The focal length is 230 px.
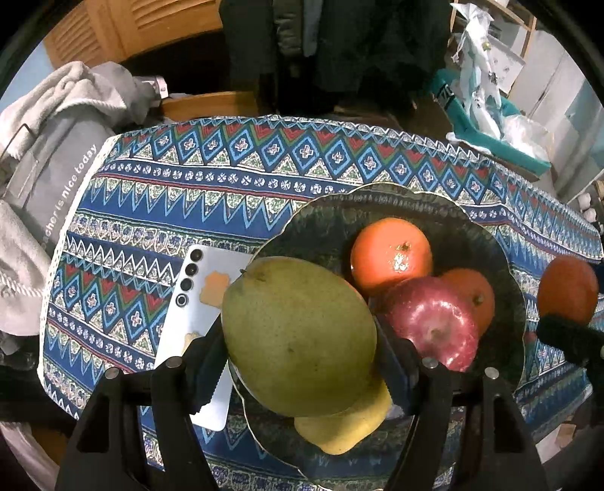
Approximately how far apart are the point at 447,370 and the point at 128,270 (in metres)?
0.267

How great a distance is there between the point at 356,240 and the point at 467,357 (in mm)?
114

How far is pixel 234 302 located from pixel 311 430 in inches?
3.76

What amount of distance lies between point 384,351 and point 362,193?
134mm

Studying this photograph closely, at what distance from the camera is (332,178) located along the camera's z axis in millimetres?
228

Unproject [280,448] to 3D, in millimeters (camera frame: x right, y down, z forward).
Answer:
(-15, 150, 132)

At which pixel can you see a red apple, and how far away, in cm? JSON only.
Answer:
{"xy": [434, 324], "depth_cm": 10.2}

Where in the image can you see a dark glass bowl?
[312, 227]

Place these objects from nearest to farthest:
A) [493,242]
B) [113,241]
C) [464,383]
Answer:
[464,383] < [493,242] < [113,241]

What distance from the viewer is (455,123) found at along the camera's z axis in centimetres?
33.6

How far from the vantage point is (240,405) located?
15.1 centimetres

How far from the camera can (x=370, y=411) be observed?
0.111 m

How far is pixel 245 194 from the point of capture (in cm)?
22.4

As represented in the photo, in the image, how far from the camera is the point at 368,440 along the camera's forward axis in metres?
0.140

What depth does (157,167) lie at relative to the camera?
221mm

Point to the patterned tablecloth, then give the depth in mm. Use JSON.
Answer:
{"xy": [227, 180], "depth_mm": 225}

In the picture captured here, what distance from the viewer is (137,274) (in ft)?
0.636

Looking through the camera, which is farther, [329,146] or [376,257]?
[329,146]

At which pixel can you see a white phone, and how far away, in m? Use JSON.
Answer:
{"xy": [196, 321], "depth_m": 0.175}

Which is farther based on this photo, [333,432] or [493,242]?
[493,242]

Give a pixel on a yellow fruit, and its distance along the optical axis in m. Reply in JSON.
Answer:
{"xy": [343, 430], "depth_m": 0.107}

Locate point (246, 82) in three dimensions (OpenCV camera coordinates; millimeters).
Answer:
(-148, -468, 491)

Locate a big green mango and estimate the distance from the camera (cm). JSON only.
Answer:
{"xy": [298, 336], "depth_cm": 7.8}
